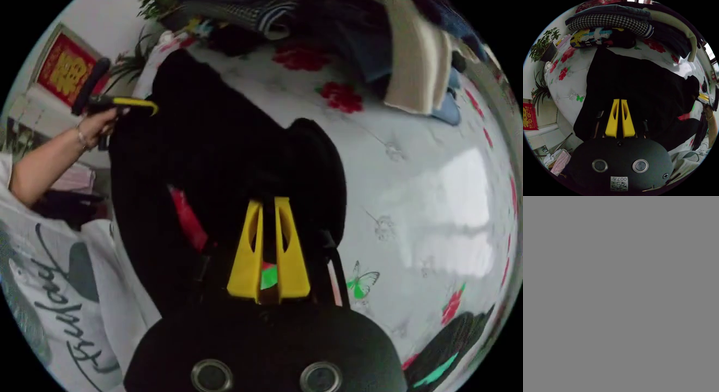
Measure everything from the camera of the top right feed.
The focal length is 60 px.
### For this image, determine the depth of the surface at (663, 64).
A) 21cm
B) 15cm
A

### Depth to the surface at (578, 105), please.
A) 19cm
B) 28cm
A

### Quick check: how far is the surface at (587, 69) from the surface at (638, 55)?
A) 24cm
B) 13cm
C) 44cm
A

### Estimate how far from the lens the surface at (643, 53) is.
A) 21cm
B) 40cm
A

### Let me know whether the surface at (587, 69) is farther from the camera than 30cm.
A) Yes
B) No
B

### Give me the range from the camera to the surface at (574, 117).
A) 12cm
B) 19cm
B

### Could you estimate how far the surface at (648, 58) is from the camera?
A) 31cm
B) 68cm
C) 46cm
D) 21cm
D

